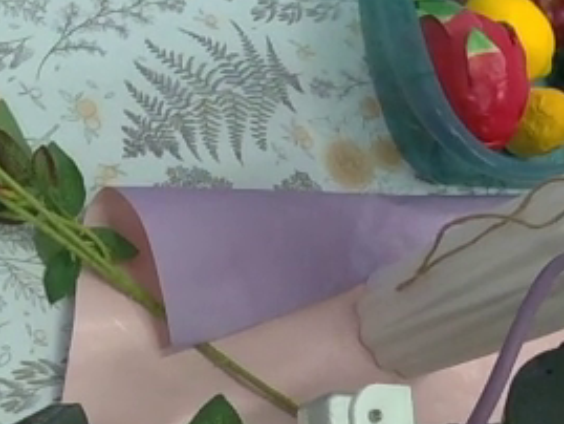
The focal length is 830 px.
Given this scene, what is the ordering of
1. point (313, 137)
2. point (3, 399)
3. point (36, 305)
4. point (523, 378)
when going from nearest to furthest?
1. point (523, 378)
2. point (3, 399)
3. point (36, 305)
4. point (313, 137)

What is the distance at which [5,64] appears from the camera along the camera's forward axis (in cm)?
51.3

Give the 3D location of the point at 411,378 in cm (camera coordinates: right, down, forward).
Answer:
(9.2, 11.8, 57.0)

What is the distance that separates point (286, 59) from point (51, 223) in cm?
23.8

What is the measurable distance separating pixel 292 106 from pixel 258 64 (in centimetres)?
3.8

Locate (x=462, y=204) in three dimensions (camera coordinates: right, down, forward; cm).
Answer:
(14.3, -0.5, 64.9)

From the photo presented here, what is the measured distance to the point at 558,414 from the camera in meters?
0.332

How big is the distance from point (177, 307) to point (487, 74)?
28.0 cm

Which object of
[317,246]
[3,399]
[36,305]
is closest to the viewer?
[3,399]

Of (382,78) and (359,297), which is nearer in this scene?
(359,297)

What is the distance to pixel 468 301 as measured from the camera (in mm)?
479

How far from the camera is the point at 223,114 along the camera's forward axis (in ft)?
1.898

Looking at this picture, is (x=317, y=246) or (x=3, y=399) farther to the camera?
(x=317, y=246)

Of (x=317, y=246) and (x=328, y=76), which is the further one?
(x=328, y=76)

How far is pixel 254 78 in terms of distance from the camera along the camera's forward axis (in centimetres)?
60.4

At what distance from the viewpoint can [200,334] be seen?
0.485 m

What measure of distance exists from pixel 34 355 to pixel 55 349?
0.012 metres

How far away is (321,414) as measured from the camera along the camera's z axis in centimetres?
33.0

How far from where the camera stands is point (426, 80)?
0.568 m

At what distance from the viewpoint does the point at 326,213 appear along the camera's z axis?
0.583m

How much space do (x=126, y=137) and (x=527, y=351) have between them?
0.345 meters

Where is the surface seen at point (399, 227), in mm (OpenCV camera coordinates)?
(88, 12, 616)

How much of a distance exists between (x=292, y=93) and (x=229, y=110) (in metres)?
0.057
